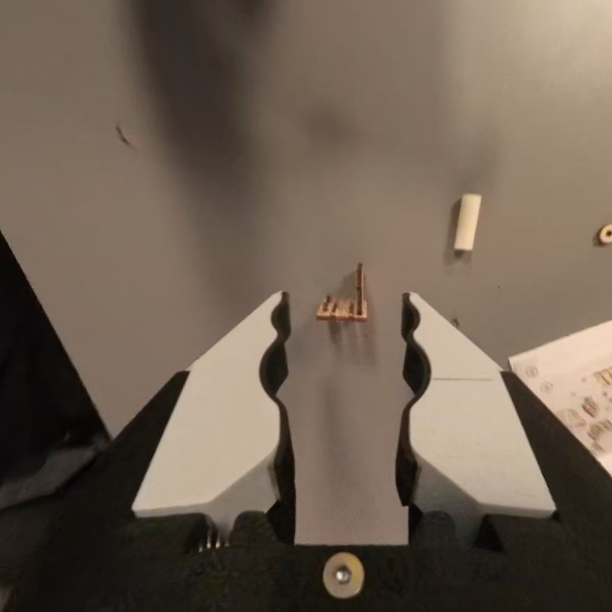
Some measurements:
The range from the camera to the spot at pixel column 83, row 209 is 21.9 cm.
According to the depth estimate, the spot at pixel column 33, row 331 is 32.5 cm from the camera.
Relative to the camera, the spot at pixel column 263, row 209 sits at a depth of 20.3 cm.
